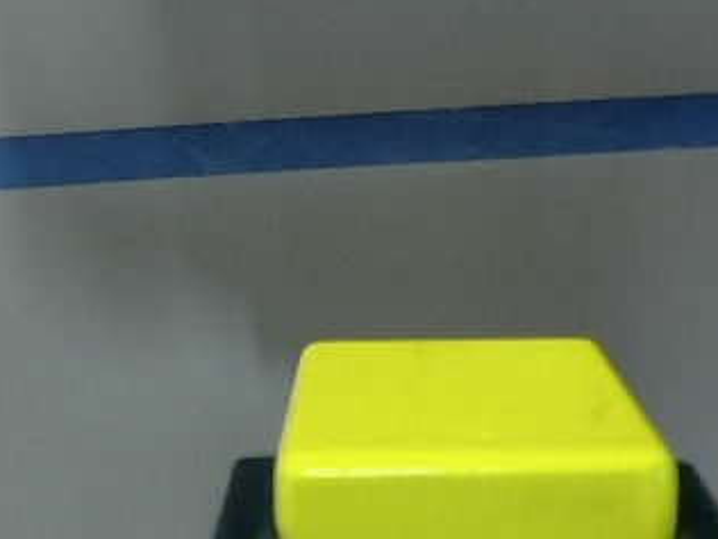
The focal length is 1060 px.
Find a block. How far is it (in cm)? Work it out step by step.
Pixel: (478, 490)
Edges: (278, 531), (673, 531)
Span in the image = 673 - 278 = 395 px
Actual span ≈ 4.8 cm
Depth = focal length × actual span / span in the image = 1060 × 4.8 / 395 = 12.9 cm
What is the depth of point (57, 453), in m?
0.221
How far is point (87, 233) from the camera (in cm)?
21.3
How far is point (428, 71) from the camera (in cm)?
20.6
